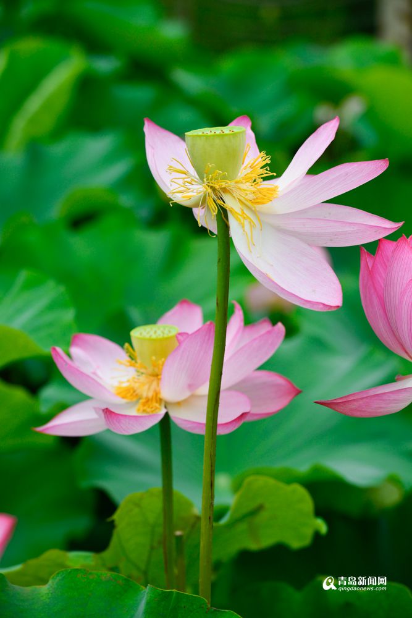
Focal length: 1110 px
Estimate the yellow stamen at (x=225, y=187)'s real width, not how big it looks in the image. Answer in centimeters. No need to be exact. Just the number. 7
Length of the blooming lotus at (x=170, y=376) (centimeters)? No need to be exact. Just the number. 18
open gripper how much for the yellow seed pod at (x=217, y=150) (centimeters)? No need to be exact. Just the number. 4
